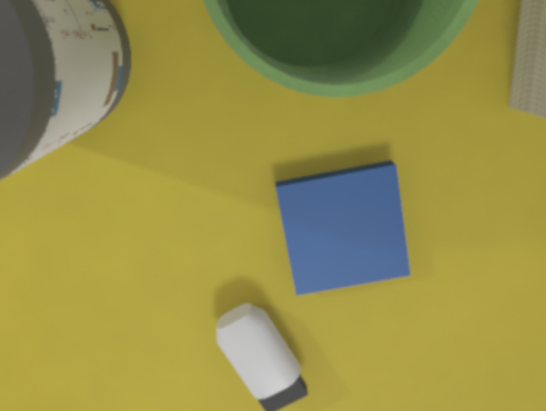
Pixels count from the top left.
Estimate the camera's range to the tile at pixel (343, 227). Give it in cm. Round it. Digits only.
22
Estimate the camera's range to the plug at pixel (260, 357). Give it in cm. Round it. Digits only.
23
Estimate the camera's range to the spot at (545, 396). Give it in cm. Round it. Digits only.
26
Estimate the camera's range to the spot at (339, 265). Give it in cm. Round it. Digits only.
22
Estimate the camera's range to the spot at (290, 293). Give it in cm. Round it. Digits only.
24
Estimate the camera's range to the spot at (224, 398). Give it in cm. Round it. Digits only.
25
